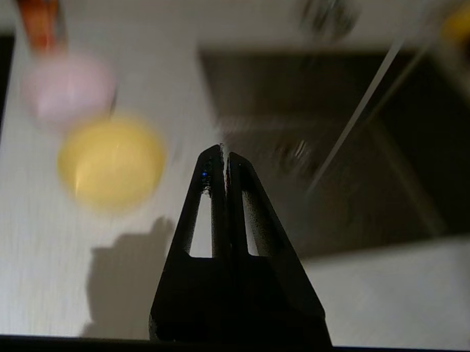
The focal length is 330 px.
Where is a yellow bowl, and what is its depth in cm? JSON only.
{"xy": [112, 154], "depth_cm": 41.3}
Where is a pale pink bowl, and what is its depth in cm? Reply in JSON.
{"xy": [68, 83], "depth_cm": 48.1}
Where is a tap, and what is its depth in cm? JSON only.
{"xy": [330, 16], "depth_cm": 61.2}
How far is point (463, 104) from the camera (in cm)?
58.2
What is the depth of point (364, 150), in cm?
48.7
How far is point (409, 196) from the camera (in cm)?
44.7
